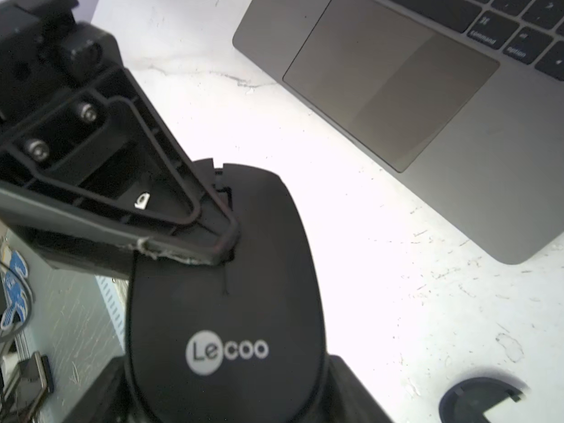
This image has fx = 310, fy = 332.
**Question:** Along the viewing direction, how far away is the spot at (276, 406)?
**Answer:** 7.4 centimetres

**Question:** Tell me the distance between the camera and the spot at (532, 414).
**Answer:** 22.9 centimetres

**Question:** Tell me if the spot at (100, 402) is farther away than the spot at (443, 21).
**Answer:** no

**Question:** how far away is the spot at (538, 320) from the spot at (443, 21)
**Answer:** 19.3 centimetres

**Question:** Which one is more in the foreground, the spot at (324, 34) or the spot at (538, 320)?
**Answer:** the spot at (538, 320)

**Question:** Are the camera and the spot at (337, 386) less than 10 centimetres apart?
**Answer:** yes

